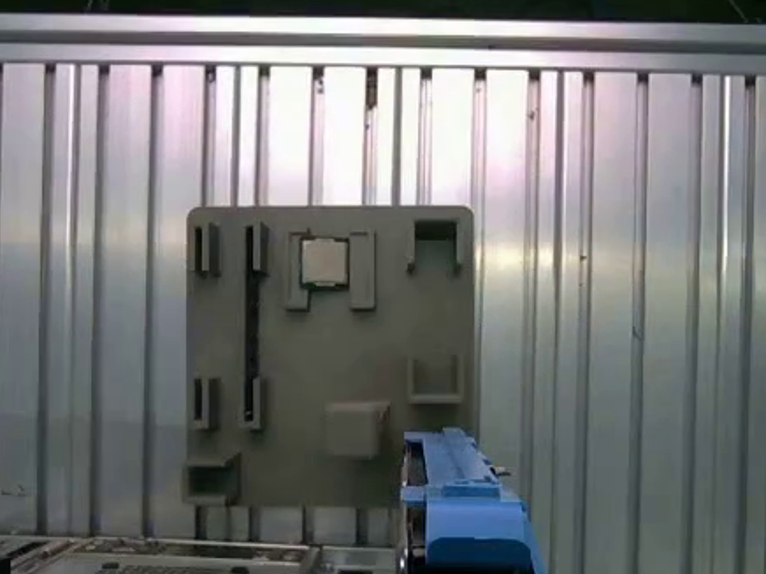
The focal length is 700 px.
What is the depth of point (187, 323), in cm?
51.4
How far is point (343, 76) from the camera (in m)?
0.51
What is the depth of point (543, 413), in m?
0.51
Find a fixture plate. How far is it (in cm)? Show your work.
Location: (329, 357)
Opposite edges: (330, 208), (330, 506)
Size in pixels = 506 − 208 = 298 px
Real size ≈ 21.7 cm
Distance from the camera = focal length × real size ÷ size in pixels = 700 × 21.7 ÷ 298 = 51.0 cm
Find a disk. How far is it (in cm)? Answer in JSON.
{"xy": [454, 495], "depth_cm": 13.0}
